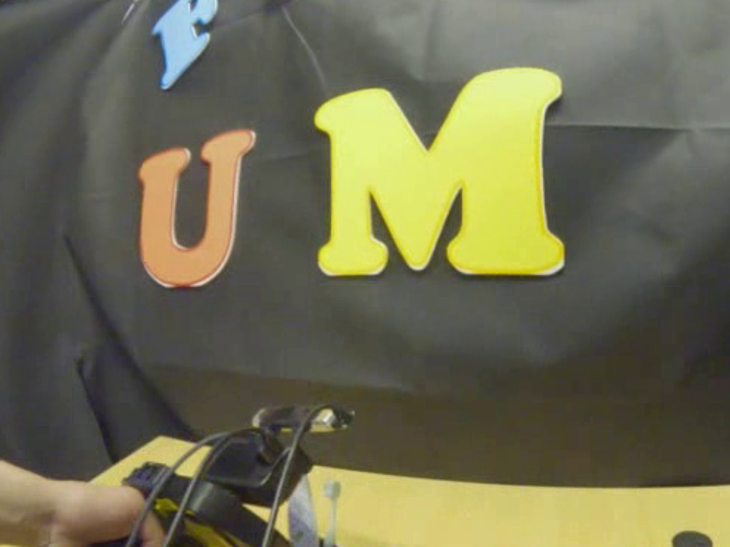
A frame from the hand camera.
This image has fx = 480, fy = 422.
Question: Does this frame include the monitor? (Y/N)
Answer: N.

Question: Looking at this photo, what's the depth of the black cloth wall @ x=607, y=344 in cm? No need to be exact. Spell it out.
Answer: Fifty centimetres.

